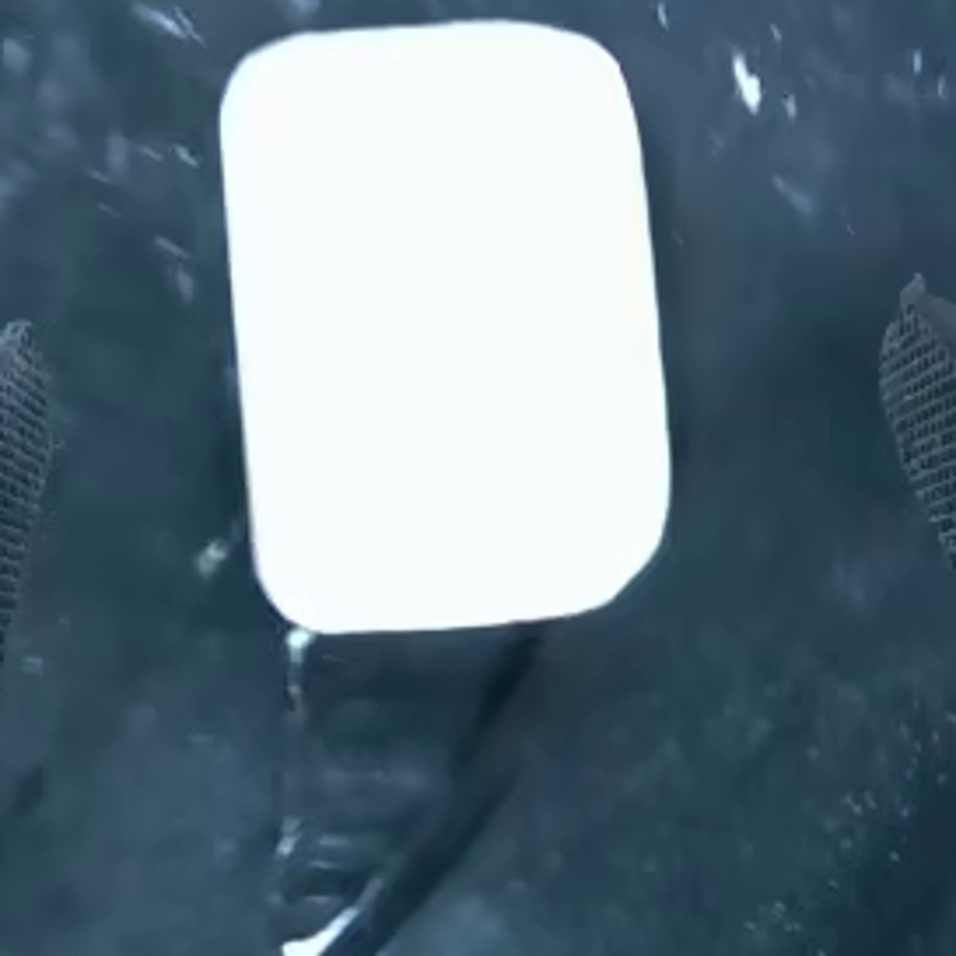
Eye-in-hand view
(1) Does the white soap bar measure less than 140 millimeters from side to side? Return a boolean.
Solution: true
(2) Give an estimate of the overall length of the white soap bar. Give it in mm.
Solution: 87
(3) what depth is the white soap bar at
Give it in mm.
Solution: 162
